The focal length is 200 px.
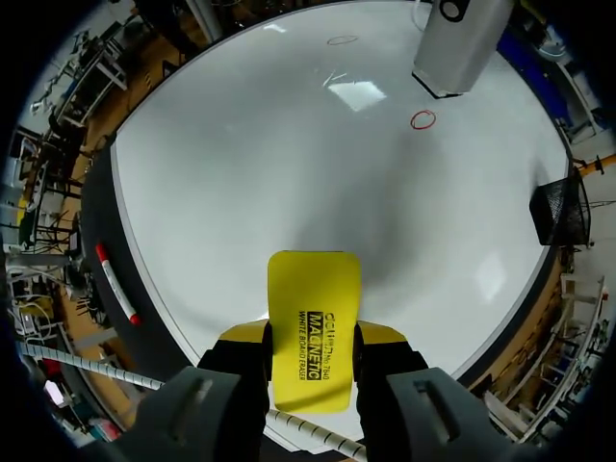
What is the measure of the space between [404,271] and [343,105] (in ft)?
0.559

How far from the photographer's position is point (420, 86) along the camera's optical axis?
6.77 inches

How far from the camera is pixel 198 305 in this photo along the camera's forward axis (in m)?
0.168

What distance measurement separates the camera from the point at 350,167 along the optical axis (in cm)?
16.9

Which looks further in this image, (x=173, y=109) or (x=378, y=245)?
(x=173, y=109)

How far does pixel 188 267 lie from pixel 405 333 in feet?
0.710

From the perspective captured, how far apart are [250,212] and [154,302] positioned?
0.526 ft

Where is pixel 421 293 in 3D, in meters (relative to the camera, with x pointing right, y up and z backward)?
(0.097, -0.052, -0.159)

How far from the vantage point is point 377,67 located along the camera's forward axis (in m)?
0.176

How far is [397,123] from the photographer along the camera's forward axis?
170 mm

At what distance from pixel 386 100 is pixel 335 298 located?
0.665 feet

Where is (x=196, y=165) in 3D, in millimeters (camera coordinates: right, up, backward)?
(-120, 73, -177)

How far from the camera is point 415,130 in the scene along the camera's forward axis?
0.553 feet

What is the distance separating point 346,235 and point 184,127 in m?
0.223

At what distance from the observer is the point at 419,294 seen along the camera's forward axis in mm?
159

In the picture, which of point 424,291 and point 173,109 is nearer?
point 424,291

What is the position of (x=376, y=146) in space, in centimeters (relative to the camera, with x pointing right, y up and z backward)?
(5.9, 8.2, -16.9)

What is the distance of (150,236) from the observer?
0.175 meters

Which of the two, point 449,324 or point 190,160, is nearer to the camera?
point 449,324

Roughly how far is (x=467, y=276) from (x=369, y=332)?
145 millimetres

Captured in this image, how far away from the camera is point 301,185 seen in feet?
0.557
